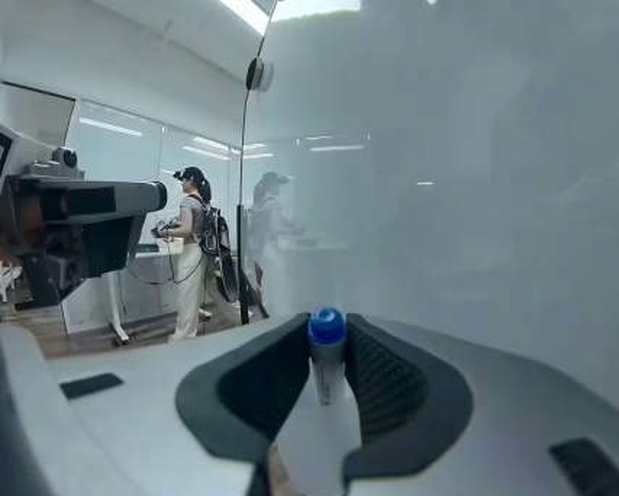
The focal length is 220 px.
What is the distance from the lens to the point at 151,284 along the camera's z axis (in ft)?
7.54

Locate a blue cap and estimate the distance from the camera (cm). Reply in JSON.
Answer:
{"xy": [325, 327], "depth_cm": 9.8}

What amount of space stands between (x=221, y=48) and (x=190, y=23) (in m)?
0.54

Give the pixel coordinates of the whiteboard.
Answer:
(513, 155)

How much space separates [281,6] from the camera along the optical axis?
0.36 m

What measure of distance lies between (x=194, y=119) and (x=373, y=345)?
3329 mm

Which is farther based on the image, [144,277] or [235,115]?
[235,115]

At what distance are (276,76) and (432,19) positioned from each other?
437 millimetres

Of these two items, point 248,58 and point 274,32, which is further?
point 248,58

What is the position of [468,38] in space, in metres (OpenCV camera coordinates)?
(0.073, -0.093, 0.056)

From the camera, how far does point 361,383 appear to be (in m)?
0.09

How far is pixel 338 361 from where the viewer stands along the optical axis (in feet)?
0.34

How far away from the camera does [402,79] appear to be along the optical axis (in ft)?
0.33

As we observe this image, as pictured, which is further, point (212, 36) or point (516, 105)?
point (212, 36)

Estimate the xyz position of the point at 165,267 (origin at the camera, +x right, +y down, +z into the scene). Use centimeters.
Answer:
(-170.7, 28.1, 242.1)

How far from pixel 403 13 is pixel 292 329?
0.20 metres

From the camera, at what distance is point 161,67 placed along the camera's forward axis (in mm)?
1852

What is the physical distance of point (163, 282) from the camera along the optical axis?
2409 mm

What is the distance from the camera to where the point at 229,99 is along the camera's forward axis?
276.4 cm
